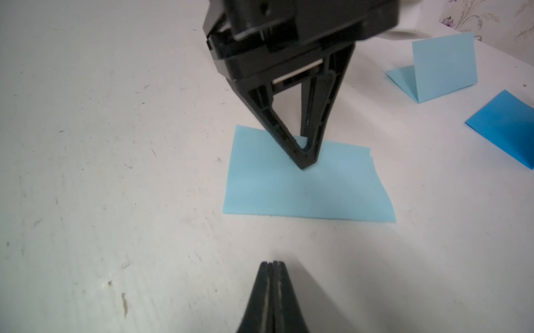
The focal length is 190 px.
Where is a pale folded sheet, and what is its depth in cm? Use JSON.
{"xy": [442, 66], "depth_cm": 22.1}
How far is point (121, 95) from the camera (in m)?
0.171
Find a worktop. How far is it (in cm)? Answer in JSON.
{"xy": [115, 173], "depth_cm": 13.1}
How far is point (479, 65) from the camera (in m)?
0.285
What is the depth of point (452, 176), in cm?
16.2
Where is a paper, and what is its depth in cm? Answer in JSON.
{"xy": [289, 193], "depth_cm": 13.8}
